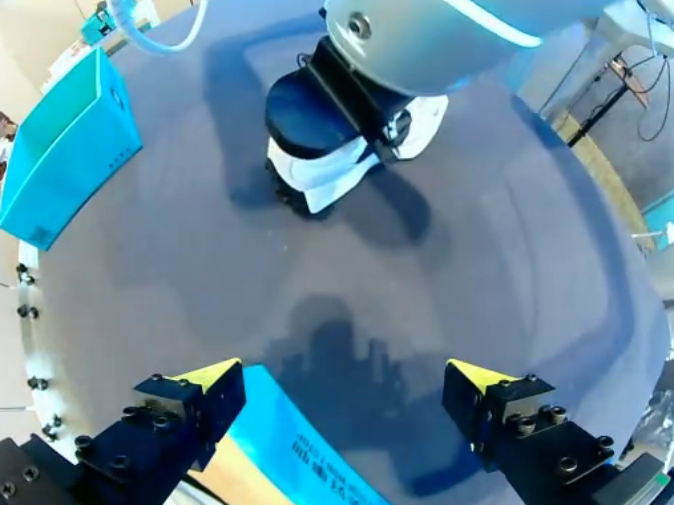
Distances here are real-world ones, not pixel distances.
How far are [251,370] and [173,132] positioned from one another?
39.5 centimetres

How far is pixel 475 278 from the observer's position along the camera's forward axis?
31.2cm

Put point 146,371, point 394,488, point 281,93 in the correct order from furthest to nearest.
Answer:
point 146,371 > point 394,488 > point 281,93

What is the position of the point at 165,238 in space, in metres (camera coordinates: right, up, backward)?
(-0.231, 0.020, -0.329)

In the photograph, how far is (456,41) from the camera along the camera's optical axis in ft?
0.272

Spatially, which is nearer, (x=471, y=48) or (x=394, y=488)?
(x=471, y=48)

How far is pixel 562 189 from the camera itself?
35.5 centimetres

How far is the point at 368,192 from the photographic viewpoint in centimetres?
34.5

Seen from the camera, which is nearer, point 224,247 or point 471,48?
point 471,48

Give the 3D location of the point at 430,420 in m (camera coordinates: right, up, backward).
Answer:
(0.103, -0.189, -0.263)

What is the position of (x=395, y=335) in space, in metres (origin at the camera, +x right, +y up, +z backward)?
(0.064, -0.091, -0.293)

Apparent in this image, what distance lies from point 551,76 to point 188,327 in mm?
1016

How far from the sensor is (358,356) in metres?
0.287

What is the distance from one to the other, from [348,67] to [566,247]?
15.73 inches

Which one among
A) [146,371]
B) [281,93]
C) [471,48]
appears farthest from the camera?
[146,371]

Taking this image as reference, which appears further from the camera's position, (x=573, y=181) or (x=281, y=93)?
(x=573, y=181)

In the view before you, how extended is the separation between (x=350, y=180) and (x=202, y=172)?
0.693ft

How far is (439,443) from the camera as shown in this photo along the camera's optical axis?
25.3cm

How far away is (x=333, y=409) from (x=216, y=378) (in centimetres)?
22.6

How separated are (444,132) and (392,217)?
0.576ft

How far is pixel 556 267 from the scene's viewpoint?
315 mm

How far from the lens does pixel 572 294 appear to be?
30.3cm

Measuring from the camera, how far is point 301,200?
33.4 centimetres
